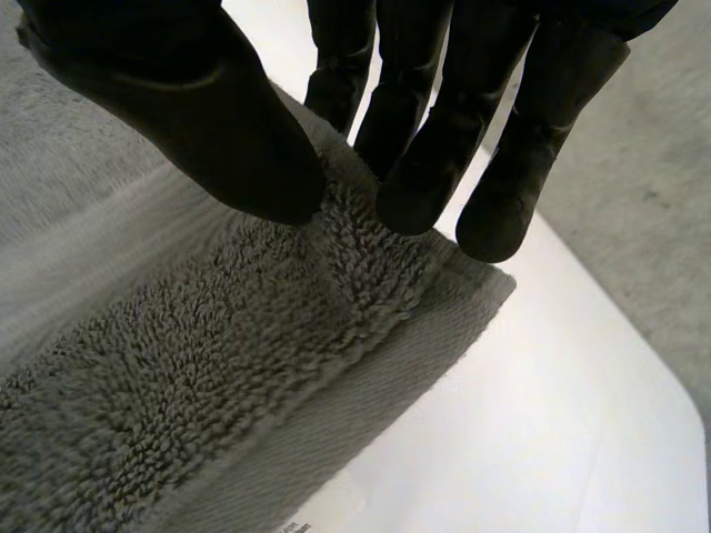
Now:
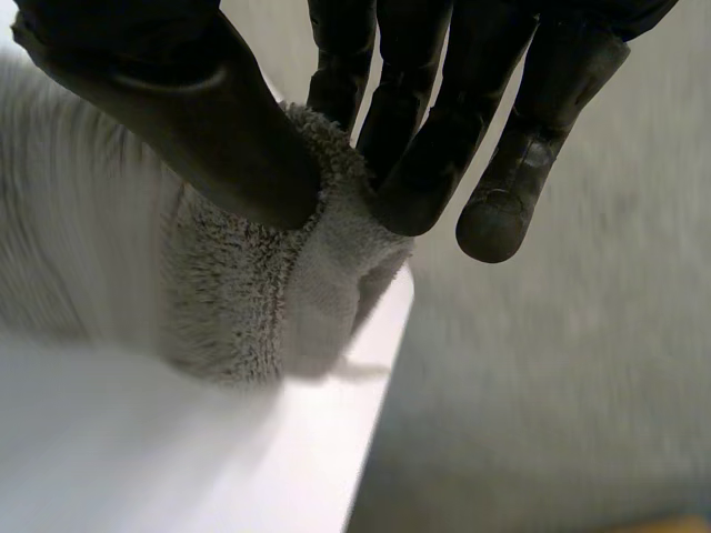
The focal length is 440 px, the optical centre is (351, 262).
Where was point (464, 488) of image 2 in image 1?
out of view
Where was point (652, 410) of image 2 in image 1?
out of view
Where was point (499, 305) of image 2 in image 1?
out of view
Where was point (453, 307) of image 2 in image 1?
out of view
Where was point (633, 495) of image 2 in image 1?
out of view
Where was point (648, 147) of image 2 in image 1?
out of view
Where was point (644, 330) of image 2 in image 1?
out of view
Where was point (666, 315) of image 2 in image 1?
out of view
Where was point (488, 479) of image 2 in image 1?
out of view
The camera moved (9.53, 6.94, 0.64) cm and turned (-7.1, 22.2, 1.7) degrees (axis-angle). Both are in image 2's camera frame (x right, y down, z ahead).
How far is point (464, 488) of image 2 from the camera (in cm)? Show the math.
Same point in image 1: out of view, so can't triangulate
Estimated depth ≈ 80.6 cm
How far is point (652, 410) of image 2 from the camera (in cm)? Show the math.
Same point in image 1: out of view, so can't triangulate
Estimated depth ≈ 63.6 cm
